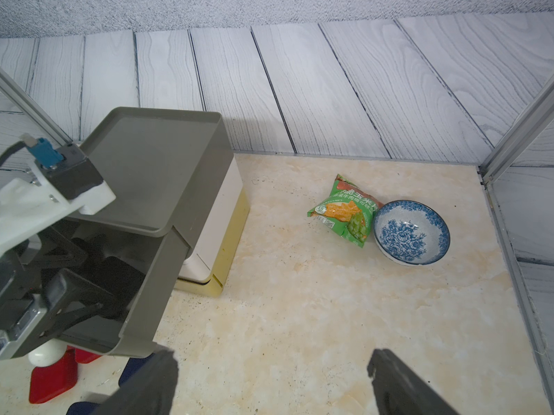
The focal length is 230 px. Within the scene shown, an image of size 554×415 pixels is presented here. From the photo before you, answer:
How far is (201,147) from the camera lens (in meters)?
0.321

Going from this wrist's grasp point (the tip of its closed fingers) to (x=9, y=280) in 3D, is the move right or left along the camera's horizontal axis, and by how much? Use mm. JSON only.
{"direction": "left", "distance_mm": 190}

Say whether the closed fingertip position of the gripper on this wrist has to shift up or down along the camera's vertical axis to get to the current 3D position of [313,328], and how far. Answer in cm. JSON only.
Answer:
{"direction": "down", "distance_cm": 13.0}

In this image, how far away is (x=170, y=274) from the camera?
0.870 ft

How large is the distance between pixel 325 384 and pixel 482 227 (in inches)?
15.37

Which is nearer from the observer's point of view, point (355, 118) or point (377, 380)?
point (377, 380)

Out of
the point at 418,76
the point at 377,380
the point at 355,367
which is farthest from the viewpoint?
the point at 418,76

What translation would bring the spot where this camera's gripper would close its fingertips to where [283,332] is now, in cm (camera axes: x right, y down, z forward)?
(1.0, 13.7, 28.1)

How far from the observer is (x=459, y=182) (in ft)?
1.625

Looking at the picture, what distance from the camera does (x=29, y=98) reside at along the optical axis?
62.8cm

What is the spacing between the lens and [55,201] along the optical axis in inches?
7.43

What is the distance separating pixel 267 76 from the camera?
497mm

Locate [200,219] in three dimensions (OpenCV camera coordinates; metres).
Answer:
(-0.105, 0.016, 0.317)

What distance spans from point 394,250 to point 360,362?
186mm

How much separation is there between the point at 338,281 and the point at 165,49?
550 millimetres

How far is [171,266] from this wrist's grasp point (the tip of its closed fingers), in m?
0.214

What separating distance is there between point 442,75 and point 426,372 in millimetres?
454

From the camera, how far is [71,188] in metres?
0.192

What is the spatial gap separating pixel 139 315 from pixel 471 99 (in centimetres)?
60.5

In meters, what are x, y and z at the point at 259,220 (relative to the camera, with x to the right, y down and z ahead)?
(-0.039, 0.028, 0.494)

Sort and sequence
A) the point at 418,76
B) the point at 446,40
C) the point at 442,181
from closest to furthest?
the point at 446,40
the point at 418,76
the point at 442,181

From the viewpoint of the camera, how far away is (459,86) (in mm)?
429

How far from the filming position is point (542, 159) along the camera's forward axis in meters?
0.442

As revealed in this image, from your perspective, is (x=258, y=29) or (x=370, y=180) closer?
(x=258, y=29)

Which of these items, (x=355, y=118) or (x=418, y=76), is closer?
(x=418, y=76)

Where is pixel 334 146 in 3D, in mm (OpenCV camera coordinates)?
(140, -136, 577)

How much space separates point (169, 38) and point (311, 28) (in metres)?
0.279
